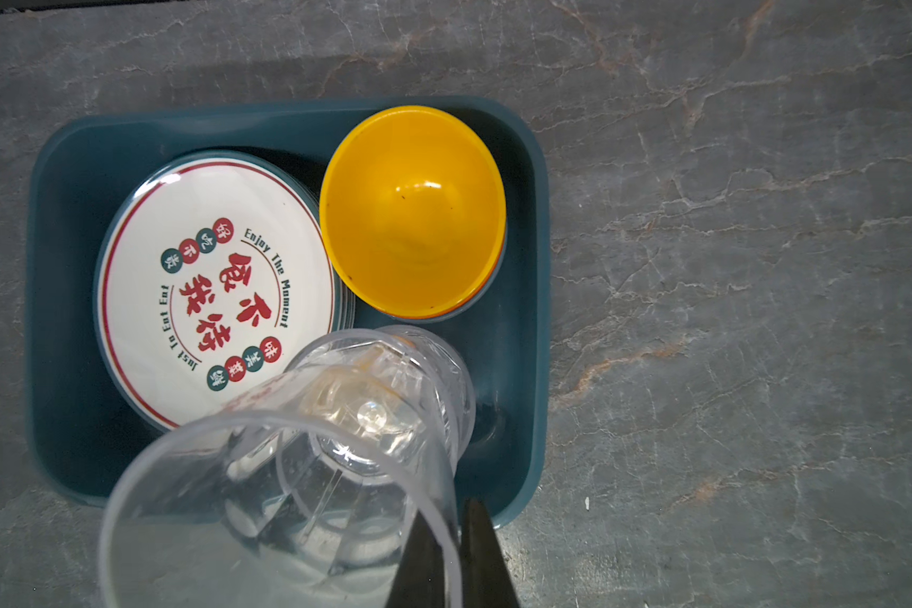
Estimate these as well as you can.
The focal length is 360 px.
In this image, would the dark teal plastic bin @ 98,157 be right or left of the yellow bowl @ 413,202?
left
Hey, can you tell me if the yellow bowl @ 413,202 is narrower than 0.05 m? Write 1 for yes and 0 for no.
0
